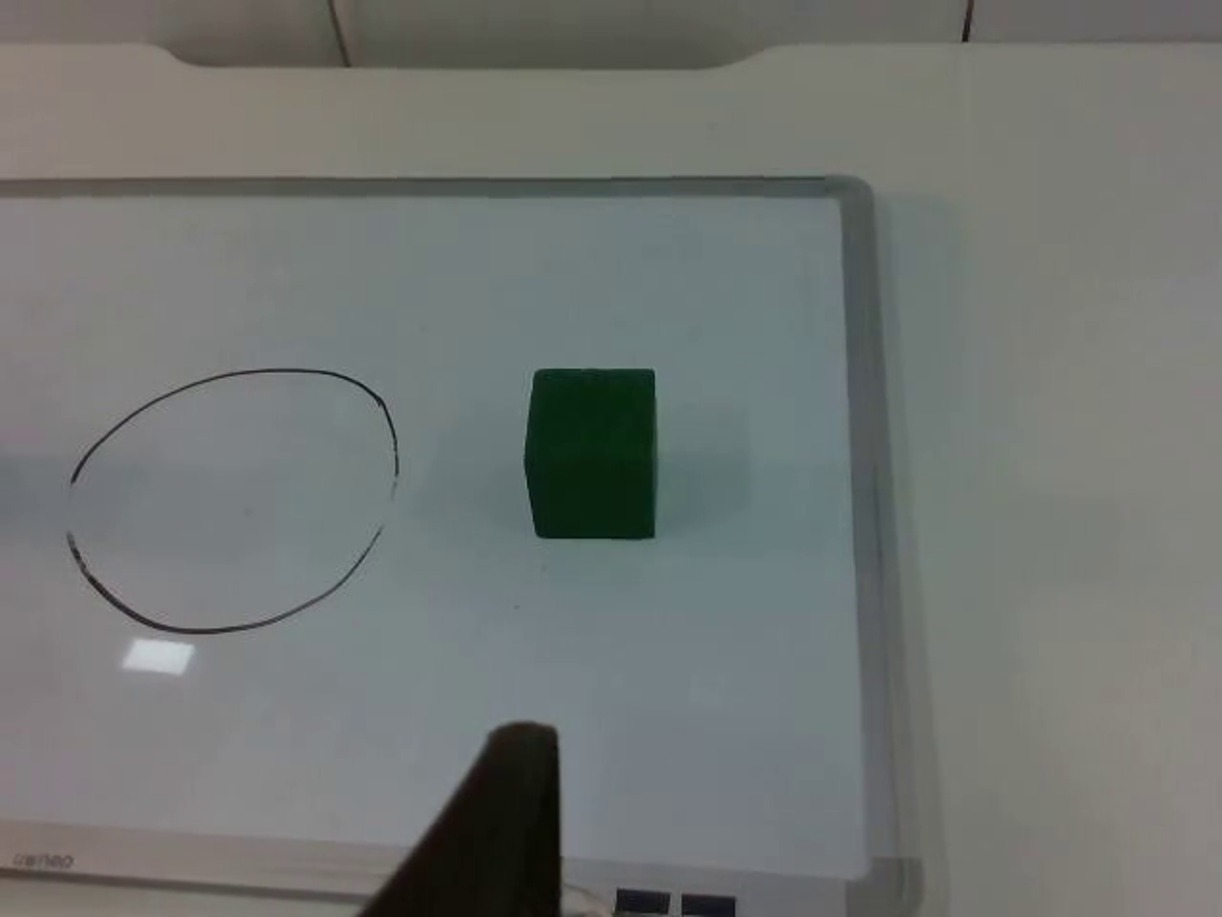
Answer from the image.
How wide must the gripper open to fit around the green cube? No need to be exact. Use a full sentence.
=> Width-wise, the green cube comes in at 48 millimeters.
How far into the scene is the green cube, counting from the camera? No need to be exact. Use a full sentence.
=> The photo places the green cube at a depth of 428 millimeters.
